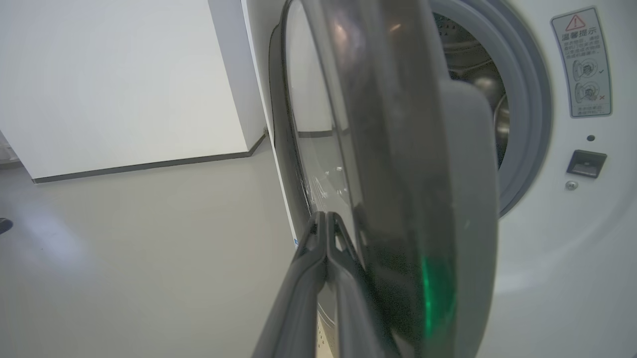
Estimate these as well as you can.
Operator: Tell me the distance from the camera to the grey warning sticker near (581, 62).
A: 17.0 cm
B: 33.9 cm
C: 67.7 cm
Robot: A
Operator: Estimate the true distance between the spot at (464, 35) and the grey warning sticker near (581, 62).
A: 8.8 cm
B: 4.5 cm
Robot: A
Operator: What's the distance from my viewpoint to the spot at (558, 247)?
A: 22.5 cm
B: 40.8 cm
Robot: A
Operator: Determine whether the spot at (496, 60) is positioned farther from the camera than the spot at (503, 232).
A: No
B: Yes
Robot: A
